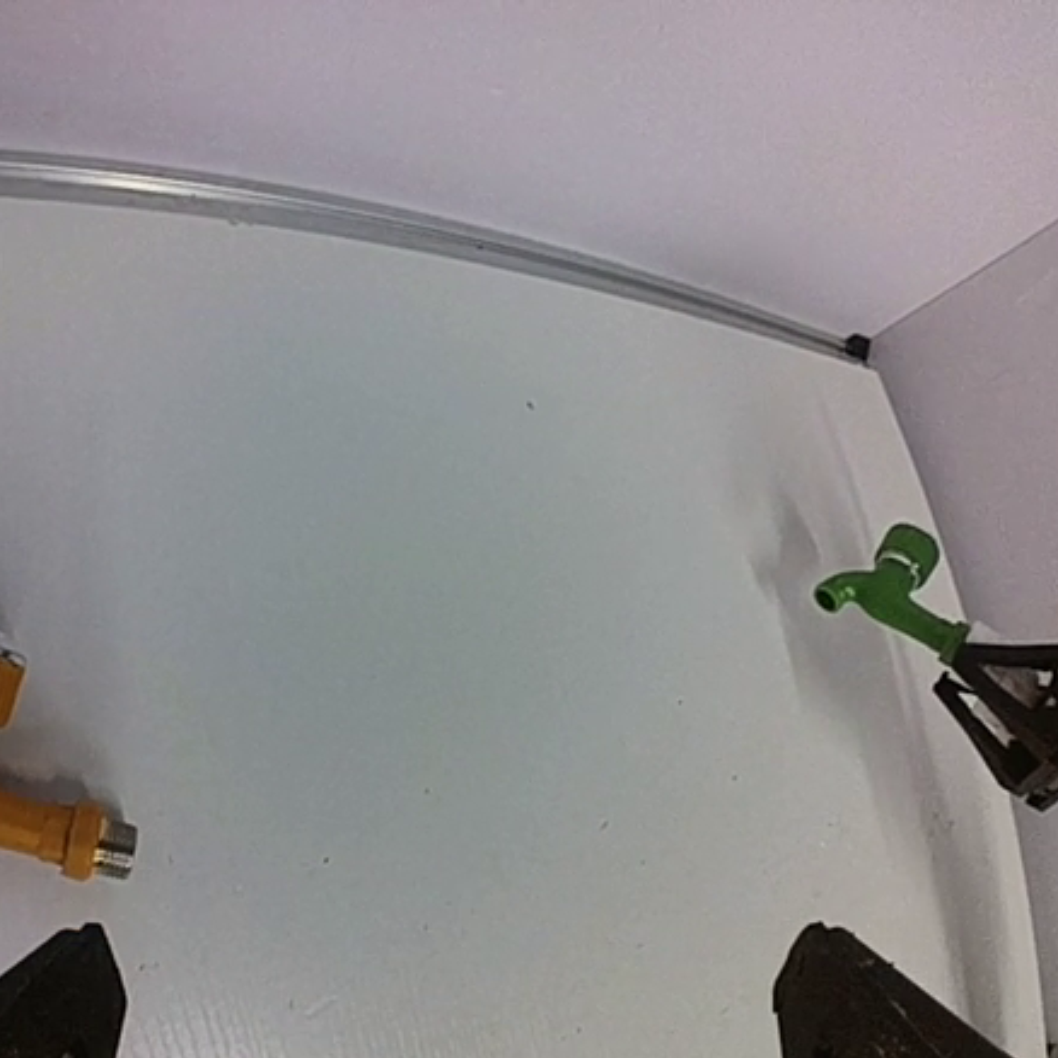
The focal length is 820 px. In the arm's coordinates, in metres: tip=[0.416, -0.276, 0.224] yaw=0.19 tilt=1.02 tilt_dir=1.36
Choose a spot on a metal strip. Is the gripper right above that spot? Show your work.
Metal strip: pixel (312, 206)
Spot straight below the gripper: (136, 934)
Offset right in the image ≈ 0.031 m
Offset up in the image ≈ 0.379 m
Image right, in the arm's axes = (cos(yaw), sin(yaw)) = (cos(0.19), sin(0.19)) = (0.982, 0.189)
Image up, in the arm's axes = (-sin(yaw), cos(yaw)) = (-0.189, 0.982)
Move = offset right × image right + offset up × image up = 0.031 × (0.982, 0.189) + 0.379 × (-0.189, 0.982) = (-0.041, 0.378) m
Target = tip + move = (0.416, -0.276) + (-0.041, 0.378) = (0.375, 0.102) m
Length of the move = √((-0.041)² + 0.378²) = 0.380 m
Lined up (within 0.02 m)? 0.380 ≥ 0.02, so no
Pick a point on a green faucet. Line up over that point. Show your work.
Green faucet: pixel (892, 588)
Spot straight below the gripper: (136, 934)
Offset right in the image ≈ 0.386 m
Offset up in the image ≈ 0.193 m
Image right, in the arm's axes = (cos(yaw), sin(yaw)) = (cos(0.19), sin(0.19)) = (0.982, 0.189)
Image up, in the arm's axes = (-sin(yaw), cos(yaw)) = (-0.189, 0.982)
Move = offset right × image right + offset up × image up = 0.386 × (0.982, 0.189) + 0.193 × (-0.189, 0.982) = (0.343, 0.262) m
Target = tip + move = (0.416, -0.276) + (0.343, 0.262) = (0.759, -0.014) m
Length of the move = √(0.343² + 0.262²) = 0.432 m
Lined up to begin with (within 0.02 m)? 0.432 ≥ 0.02, so no
